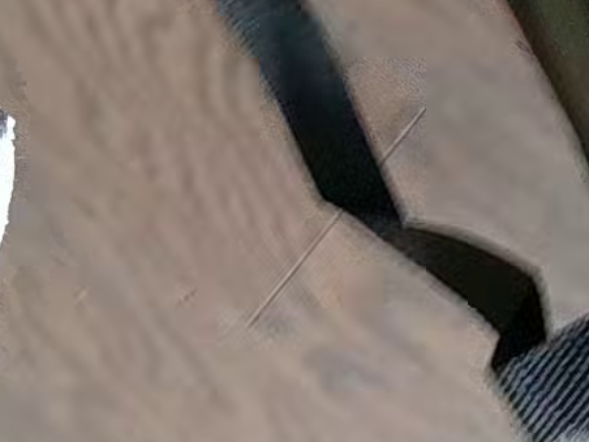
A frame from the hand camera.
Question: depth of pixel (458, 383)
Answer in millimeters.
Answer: Approx. 385 mm

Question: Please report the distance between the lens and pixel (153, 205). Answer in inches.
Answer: Approx. 14.8 in

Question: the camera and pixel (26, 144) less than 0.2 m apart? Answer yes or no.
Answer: No

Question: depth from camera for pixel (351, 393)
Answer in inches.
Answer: Approx. 15.9 in

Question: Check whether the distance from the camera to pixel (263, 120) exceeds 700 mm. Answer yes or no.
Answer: No

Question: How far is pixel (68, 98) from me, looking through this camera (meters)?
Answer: Approx. 0.359 m

